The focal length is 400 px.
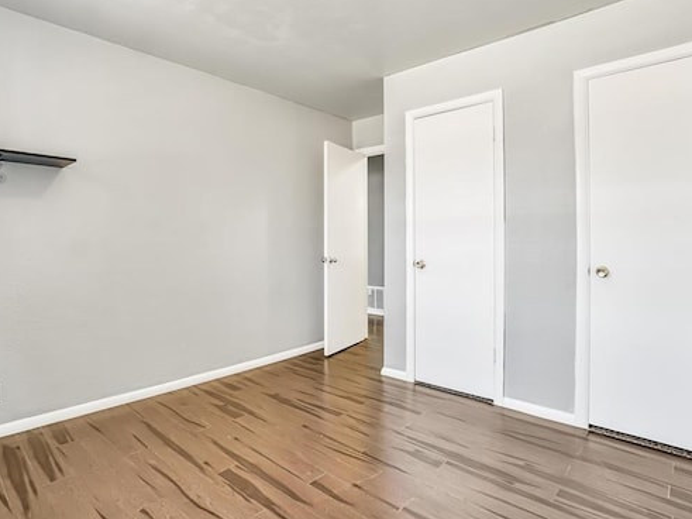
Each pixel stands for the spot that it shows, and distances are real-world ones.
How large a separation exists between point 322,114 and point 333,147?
0.72 meters

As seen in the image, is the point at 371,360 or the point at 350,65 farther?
the point at 371,360

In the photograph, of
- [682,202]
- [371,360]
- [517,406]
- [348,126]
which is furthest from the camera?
[348,126]

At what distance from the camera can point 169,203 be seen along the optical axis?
3.03 meters

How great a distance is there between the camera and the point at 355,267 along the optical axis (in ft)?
14.4

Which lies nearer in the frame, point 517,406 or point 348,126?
point 517,406

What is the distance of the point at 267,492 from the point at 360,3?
8.68 feet

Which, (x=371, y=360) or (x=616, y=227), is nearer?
(x=616, y=227)

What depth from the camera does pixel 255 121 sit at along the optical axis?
3669 mm

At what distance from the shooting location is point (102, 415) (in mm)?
2620

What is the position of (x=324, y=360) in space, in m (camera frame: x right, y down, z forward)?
(-0.22, 0.99, 4.00)

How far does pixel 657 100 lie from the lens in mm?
2381

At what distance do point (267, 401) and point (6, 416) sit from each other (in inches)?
62.5

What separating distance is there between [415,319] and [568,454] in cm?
135

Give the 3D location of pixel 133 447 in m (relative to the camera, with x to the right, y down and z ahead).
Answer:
(-1.21, 1.07, 2.24)

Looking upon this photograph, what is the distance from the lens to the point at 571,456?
2324 mm

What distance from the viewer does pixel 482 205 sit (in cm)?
302

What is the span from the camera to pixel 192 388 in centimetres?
314

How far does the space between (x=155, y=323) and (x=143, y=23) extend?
81.4 inches

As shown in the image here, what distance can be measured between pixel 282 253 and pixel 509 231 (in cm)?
207

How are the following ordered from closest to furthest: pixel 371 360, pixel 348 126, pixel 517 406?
pixel 517 406, pixel 371 360, pixel 348 126

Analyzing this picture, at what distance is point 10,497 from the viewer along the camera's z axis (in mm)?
1759

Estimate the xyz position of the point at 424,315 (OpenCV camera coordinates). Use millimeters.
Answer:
(621, 443, 3324)
